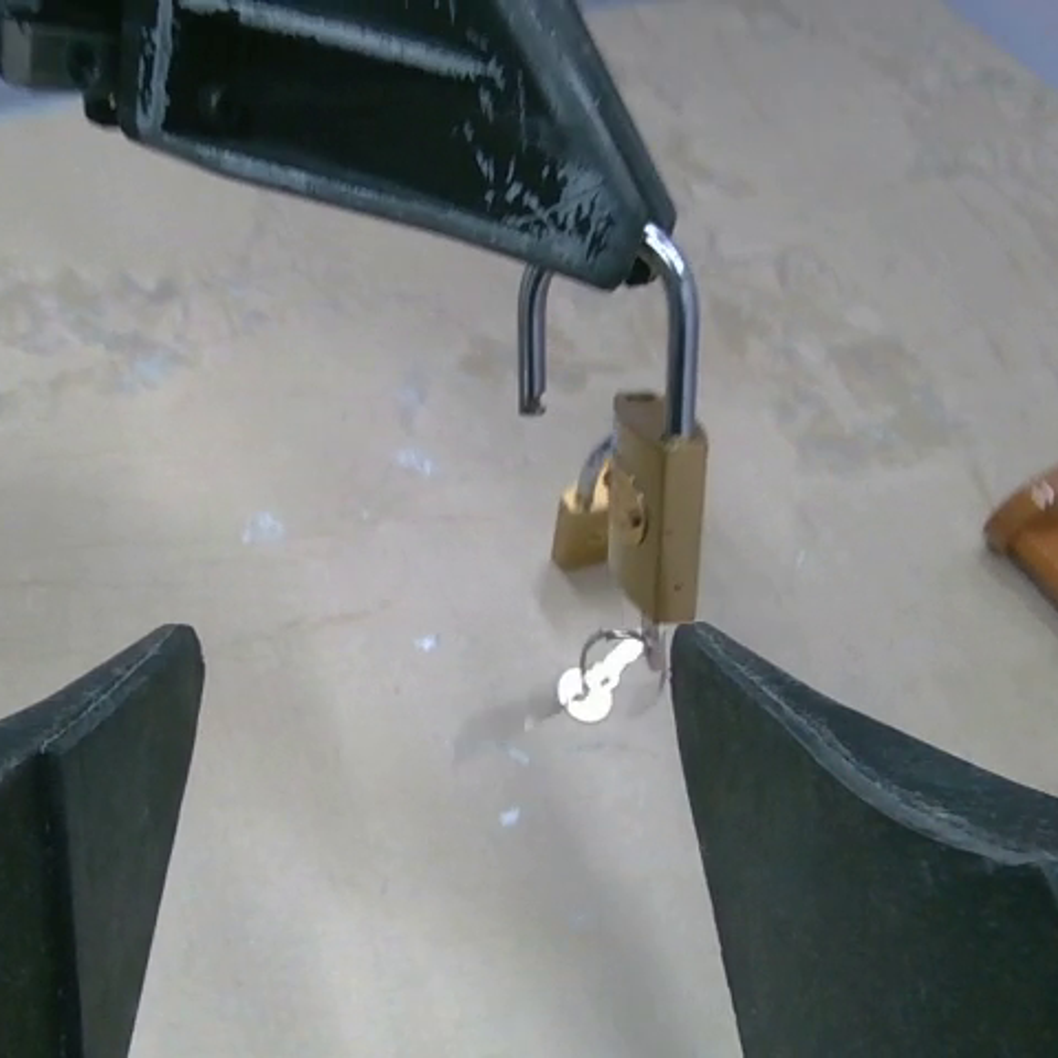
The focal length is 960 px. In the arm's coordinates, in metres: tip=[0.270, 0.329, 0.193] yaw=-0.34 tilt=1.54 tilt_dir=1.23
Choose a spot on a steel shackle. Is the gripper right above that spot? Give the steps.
Steel shackle: pixel (664, 258)
Where the gripper would land: (447, 949)
Offset right in the image ~ 0.035 m
Offset up in the image ~ 0.043 m
Image right, in the arm's axes = (cos(yaw), sin(yaw)) = (cos(-0.34), sin(-0.34)) = (0.943, -0.333)
Image up, in the arm's axes = (-sin(yaw), cos(yaw)) = (0.333, 0.943)
Move = offset right * image right + offset up * image up = 0.035 * (0.943, -0.333) + 0.043 * (0.333, 0.943) = (0.047, 0.029) m
Goal = tip + move = (0.270, 0.329) + (0.047, 0.029) = (0.317, 0.358) m
Length of the move = sqrt(0.047**2 + 0.029**2) = 0.055 m
Lined up (within 0.02 m)? 0.055 >= 0.02, so no
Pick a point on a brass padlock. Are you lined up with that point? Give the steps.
Brass padlock: pixel (657, 441)
Where the gripper would land: (447, 949)
Offset right in the image ~ 0.035 m
Offset up in the image ~ 0.026 m
Image right, in the arm's axes = (cos(yaw), sin(yaw)) = (cos(-0.34), sin(-0.34)) = (0.943, -0.333)
Image up, in the arm's axes = (-sin(yaw), cos(yaw)) = (0.333, 0.943)
Move = offset right * image right + offset up * image up = 0.035 * (0.943, -0.333) + 0.026 * (0.333, 0.943) = (0.042, 0.013) m
Goal = tip + move = (0.270, 0.329) + (0.042, 0.013) = (0.312, 0.342) m
Length of the move = sqrt(0.042**2 + 0.013**2) = 0.044 m
Lined up (within 0.02 m)? 0.044 >= 0.02, so no
